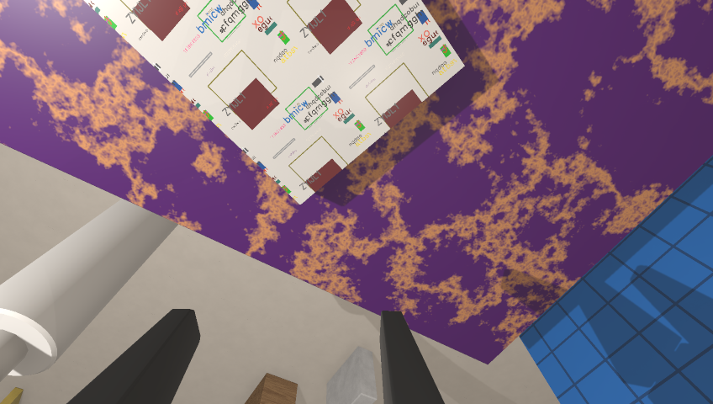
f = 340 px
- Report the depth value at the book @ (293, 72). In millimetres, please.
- 219 mm.
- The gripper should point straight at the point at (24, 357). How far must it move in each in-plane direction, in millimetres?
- Left 298 mm and down 181 mm.
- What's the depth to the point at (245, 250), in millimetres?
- 312 mm.
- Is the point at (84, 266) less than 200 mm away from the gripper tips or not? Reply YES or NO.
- NO.
